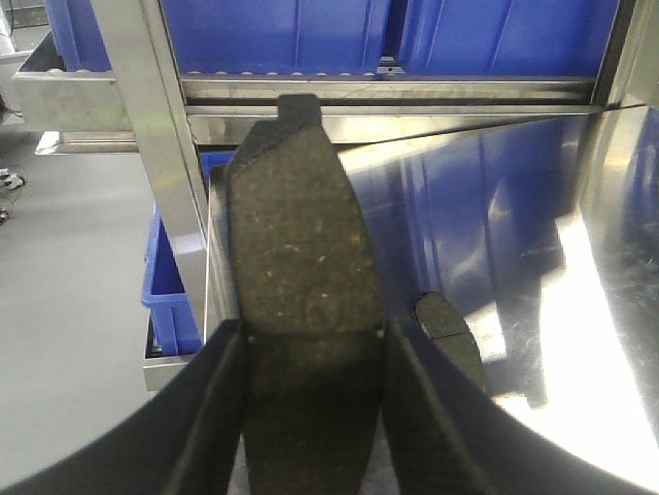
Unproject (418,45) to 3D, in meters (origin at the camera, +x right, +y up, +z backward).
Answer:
(0.141, 0.253, -0.711)

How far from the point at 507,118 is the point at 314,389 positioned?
0.674 meters

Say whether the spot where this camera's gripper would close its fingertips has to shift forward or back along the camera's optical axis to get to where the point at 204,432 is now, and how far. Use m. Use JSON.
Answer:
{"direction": "back", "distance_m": 0.047}

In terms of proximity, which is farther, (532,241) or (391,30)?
(391,30)

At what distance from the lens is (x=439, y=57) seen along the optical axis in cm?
72.3

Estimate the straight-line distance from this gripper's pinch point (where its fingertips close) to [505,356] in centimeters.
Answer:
31.7

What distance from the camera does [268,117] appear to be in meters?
0.638

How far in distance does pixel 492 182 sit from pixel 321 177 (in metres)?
0.520

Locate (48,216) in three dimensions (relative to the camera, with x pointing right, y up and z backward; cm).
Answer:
(-102.8, 4.7, -197.2)

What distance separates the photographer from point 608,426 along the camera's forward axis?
1.135 feet

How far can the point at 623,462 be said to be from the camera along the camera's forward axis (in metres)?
0.326

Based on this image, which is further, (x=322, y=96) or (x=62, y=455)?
(x=62, y=455)

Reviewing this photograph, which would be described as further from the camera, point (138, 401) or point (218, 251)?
point (138, 401)

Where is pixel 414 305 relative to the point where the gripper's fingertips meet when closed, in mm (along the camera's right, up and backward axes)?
(84, -37, -319)

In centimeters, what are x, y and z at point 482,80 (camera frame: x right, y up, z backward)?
(22.5, 20.0, -69.8)

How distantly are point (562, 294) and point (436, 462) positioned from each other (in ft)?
1.333

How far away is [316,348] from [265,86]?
58.7 centimetres

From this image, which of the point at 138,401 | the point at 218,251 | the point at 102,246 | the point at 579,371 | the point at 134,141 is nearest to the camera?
the point at 579,371

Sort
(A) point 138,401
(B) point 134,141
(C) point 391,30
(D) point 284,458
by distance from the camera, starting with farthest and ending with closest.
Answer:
1. (A) point 138,401
2. (C) point 391,30
3. (B) point 134,141
4. (D) point 284,458

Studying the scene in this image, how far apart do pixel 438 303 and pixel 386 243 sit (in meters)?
0.097

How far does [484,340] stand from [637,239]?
0.719 ft

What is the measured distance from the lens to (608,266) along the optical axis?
0.470m

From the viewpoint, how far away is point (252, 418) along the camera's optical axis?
0.422 ft

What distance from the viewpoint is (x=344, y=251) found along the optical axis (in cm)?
11.0

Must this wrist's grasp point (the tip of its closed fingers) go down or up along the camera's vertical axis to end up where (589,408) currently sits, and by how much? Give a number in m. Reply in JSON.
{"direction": "down", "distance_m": 0.095}

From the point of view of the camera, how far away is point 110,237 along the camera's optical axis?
185.3 cm

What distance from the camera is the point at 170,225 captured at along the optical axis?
2.257 feet
